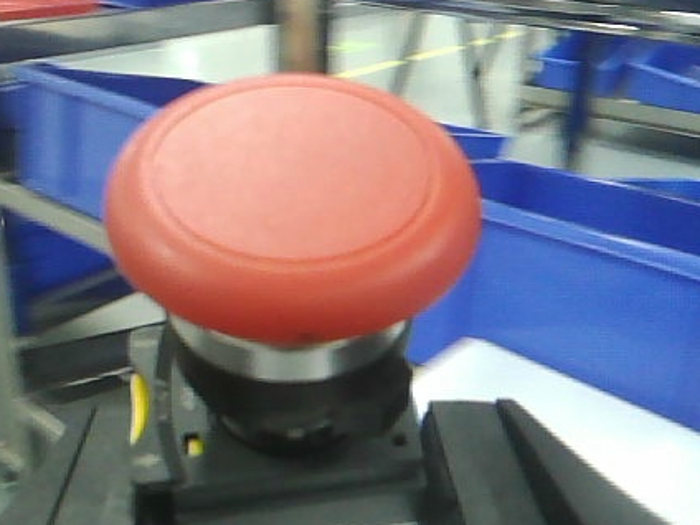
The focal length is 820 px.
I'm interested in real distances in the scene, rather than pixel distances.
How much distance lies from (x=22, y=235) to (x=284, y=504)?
132.1 centimetres

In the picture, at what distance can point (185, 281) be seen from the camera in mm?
84

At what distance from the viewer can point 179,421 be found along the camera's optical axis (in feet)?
0.34

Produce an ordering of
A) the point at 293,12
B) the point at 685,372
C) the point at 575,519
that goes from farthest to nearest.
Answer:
1. the point at 293,12
2. the point at 685,372
3. the point at 575,519

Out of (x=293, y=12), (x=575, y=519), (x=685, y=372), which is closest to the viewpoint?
(x=575, y=519)

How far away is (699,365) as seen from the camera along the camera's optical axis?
0.64m

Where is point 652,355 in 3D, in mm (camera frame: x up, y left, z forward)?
(-73, -235, 658)

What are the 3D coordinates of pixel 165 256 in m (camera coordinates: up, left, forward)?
(0.001, 0.019, 0.085)

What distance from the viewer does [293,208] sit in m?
0.09

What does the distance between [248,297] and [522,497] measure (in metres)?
0.04

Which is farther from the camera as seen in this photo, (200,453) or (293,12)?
(293,12)

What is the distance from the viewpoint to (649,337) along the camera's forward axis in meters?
0.66

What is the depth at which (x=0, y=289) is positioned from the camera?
1.30m

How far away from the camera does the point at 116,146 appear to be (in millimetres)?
1007

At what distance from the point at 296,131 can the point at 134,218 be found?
0.076 ft

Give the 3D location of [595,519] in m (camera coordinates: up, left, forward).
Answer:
(-0.025, -0.024, 0.083)

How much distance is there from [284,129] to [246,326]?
0.087ft

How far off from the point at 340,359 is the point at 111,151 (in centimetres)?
98.3

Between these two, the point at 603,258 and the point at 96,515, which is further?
the point at 603,258

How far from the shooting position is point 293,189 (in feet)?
0.30

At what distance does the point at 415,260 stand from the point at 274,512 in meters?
0.04

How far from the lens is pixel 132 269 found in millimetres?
88

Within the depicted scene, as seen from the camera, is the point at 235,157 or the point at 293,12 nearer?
the point at 235,157
